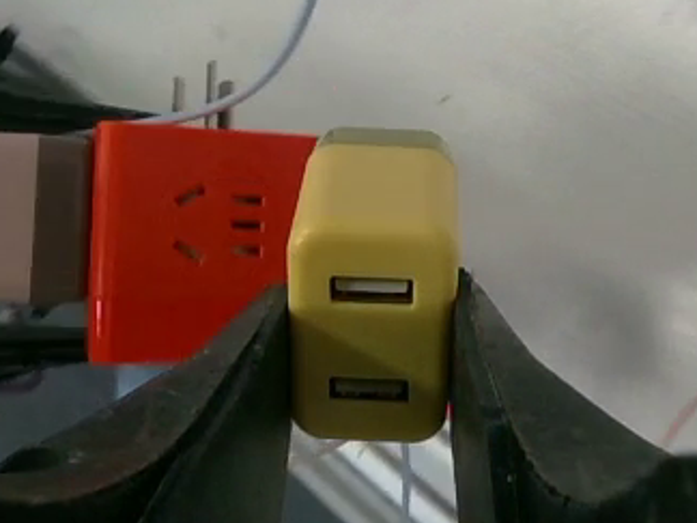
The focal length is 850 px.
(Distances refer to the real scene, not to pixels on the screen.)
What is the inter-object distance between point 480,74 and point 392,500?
0.357m

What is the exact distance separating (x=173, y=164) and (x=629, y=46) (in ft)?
0.689

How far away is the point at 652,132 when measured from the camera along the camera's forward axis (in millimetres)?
329

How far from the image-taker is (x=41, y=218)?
20.7cm

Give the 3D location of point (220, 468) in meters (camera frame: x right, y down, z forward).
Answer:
(-0.011, 0.017, 0.073)

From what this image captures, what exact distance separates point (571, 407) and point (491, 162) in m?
0.298

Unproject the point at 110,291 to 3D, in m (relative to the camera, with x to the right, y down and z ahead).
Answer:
(-0.057, 0.007, 0.209)

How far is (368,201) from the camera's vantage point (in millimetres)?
135

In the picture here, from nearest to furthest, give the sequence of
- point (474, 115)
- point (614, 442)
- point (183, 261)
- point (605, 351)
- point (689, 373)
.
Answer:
point (614, 442) < point (183, 261) < point (689, 373) < point (605, 351) < point (474, 115)

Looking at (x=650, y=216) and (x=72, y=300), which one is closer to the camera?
(x=72, y=300)

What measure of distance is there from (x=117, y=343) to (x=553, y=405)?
143mm

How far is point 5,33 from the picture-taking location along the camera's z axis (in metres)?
0.635

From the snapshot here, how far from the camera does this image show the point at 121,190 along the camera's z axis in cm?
20.7

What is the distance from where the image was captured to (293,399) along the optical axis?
0.094 metres

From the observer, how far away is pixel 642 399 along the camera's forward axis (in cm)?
33.7

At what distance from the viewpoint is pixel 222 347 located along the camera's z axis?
0.110m

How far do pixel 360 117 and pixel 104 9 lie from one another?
0.790 ft

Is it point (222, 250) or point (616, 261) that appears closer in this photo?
point (222, 250)

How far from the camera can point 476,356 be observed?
0.109 metres

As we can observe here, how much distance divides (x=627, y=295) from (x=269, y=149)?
18.5 centimetres

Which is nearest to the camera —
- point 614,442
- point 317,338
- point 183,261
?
point 614,442

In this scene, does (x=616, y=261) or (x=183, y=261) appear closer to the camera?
(x=183, y=261)

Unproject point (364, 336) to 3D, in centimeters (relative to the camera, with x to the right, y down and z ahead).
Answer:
(0.3, 1.2, 13.3)
